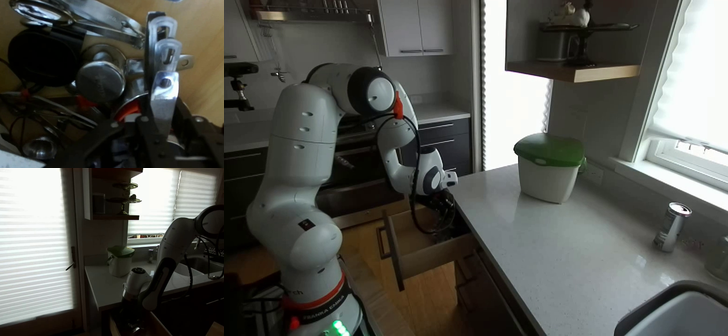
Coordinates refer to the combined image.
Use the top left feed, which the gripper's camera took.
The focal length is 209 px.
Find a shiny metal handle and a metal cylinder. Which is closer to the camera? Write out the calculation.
Shiny metal handle: at (164, 88), depth ≈ 15.7 cm
Metal cylinder: at (100, 80), depth ≈ 18.8 cm
Depths: 15.7 < 18.8
Closer to the camera: shiny metal handle
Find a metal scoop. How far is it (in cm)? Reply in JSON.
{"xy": [40, 11], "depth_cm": 17.2}
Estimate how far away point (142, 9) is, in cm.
18.7
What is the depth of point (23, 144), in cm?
26.9
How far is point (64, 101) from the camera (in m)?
0.230
